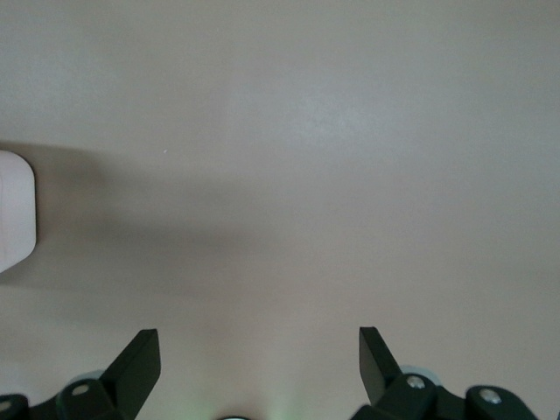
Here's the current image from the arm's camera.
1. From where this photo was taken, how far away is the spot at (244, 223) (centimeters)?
61.5 centimeters, roughly.
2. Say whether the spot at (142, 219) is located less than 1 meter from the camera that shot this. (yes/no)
Yes
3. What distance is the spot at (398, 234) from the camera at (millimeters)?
626 millimeters, roughly.
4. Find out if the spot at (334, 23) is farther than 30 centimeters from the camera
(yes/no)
Yes
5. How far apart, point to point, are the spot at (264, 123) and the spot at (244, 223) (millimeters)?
roughly 180 millimeters
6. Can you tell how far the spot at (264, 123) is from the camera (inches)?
I'd estimate 22.8 inches.
